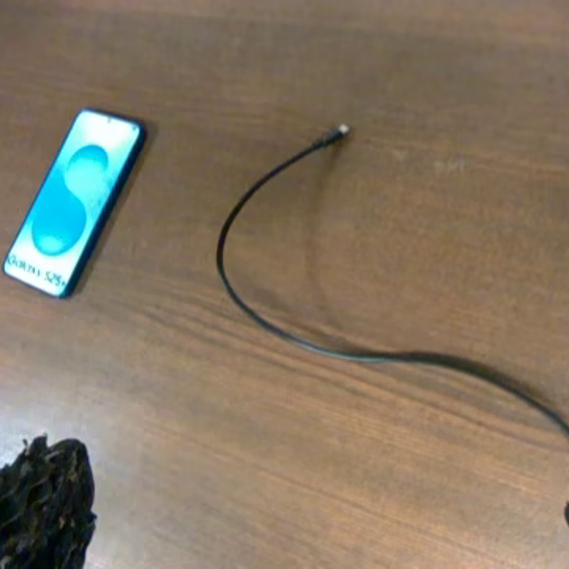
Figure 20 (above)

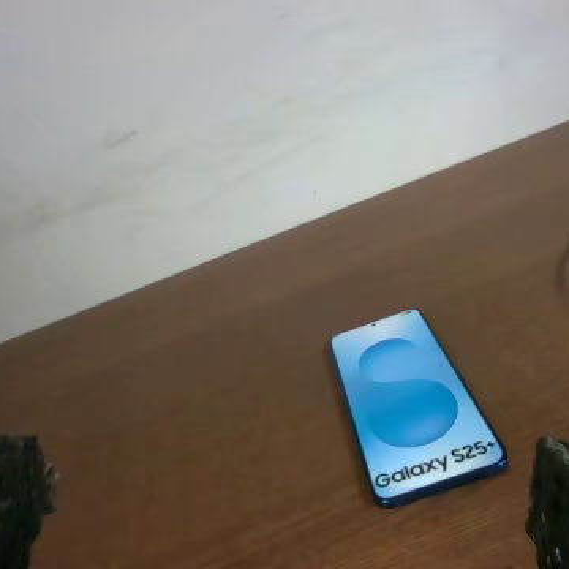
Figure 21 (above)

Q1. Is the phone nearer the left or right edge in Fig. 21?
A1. right

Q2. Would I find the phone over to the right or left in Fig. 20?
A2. left

